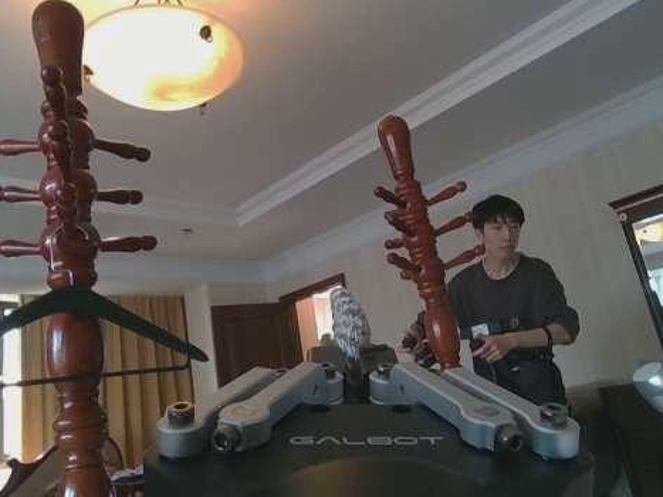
From the camera's viewpoint, is pixel (129, 487) closer in than the turned red-brown wooden coat stand at (73, 253)? Return a boolean.
Answer:
false
From where this photo was taken, how far away is pixel (490, 236)?
Answer:
roughly 2.17 metres
Which sits in front relative to the camera, pixel (486, 51) or pixel (273, 237)?
Answer:
pixel (486, 51)
